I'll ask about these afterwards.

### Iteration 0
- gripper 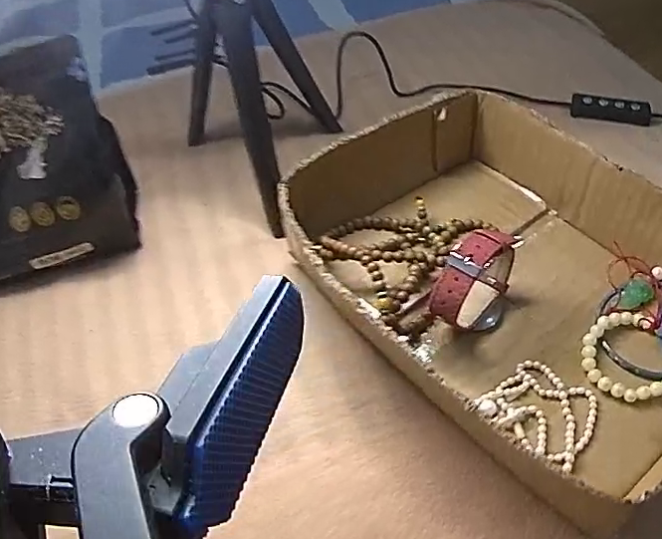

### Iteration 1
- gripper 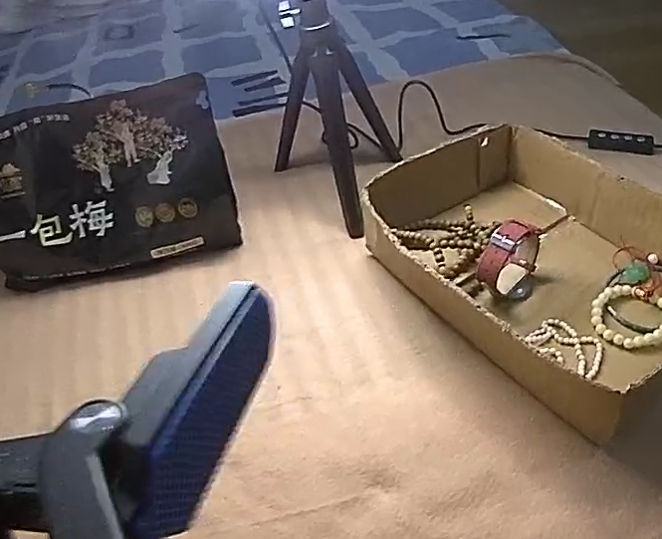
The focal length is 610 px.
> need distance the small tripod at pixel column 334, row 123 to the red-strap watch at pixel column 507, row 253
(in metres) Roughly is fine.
0.19 metres
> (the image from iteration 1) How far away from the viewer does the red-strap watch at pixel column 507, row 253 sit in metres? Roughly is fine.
0.41 metres
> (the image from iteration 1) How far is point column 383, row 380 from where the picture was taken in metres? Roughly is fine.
0.41 metres
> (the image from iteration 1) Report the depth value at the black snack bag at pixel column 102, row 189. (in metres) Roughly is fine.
0.49 metres
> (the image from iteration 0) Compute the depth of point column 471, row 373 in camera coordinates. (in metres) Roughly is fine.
0.33 metres
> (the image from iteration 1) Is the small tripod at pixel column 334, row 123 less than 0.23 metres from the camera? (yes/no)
No
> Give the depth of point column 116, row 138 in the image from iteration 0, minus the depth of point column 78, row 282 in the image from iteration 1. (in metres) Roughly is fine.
-0.11 metres
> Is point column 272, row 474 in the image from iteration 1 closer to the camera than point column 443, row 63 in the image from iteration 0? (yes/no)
Yes
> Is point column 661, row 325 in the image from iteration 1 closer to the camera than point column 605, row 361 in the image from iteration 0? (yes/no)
No
